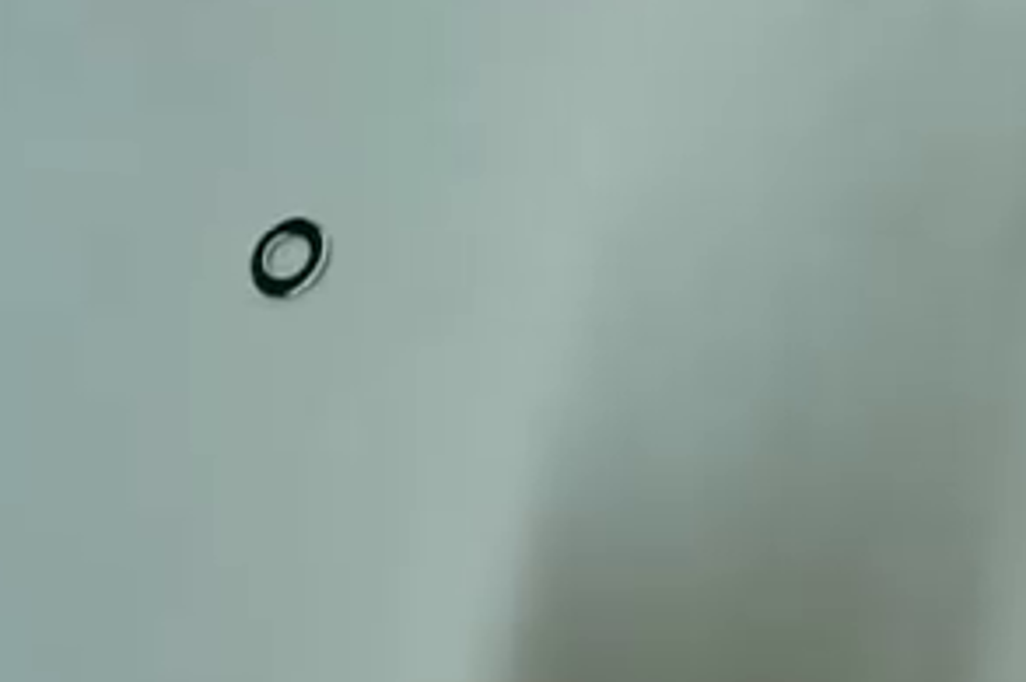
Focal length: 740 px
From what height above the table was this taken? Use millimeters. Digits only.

135

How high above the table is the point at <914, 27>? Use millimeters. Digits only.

0

